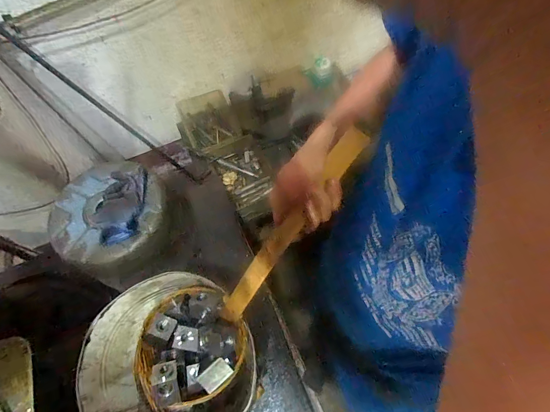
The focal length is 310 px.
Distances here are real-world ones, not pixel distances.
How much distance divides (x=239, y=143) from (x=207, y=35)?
1.312 feet

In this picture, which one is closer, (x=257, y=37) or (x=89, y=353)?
(x=89, y=353)

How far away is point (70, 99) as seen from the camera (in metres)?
1.047

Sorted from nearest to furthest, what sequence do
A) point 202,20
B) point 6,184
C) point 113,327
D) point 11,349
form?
point 11,349, point 113,327, point 6,184, point 202,20

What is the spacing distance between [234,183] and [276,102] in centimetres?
42.2

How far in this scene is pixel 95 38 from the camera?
3.043ft

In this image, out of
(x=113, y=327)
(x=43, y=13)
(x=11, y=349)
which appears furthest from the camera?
(x=43, y=13)

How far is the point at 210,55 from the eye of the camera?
115.6 cm

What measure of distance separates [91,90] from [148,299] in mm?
890

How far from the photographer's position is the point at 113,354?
0.486 meters

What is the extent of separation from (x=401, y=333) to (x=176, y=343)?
275mm

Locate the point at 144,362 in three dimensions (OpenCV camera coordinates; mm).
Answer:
(-172, 204, 404)

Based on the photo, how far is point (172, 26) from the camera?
1019 mm

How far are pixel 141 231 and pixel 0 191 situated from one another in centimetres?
70.0

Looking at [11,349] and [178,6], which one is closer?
[11,349]

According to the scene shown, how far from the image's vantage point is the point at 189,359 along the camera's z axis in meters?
0.399

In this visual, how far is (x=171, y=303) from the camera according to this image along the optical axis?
0.433 m

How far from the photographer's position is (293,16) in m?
1.151

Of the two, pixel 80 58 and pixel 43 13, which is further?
pixel 80 58

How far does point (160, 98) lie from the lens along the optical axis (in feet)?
4.034

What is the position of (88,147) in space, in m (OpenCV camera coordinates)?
(-0.732, -0.228, 1.211)

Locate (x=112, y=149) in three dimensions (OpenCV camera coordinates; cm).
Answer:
(-67.9, -23.5, 128.5)

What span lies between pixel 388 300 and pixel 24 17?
106.8 centimetres
